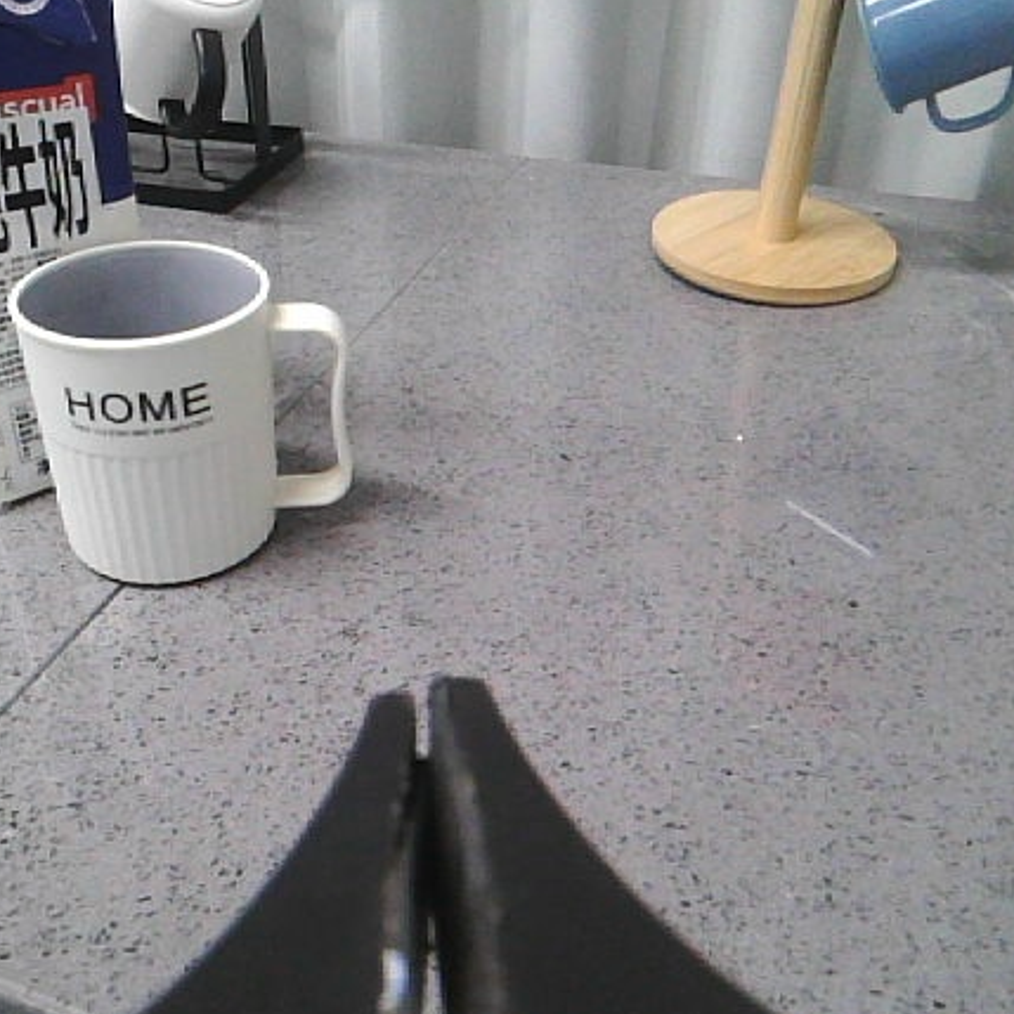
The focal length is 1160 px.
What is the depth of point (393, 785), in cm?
9.2
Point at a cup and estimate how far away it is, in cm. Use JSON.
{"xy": [124, 436], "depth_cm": 36.5}
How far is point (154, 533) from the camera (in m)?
0.386
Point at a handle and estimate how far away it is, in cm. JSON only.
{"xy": [317, 488], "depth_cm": 42.4}
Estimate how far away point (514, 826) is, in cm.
8.5
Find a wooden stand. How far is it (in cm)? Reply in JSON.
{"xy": [771, 244], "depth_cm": 62.1}
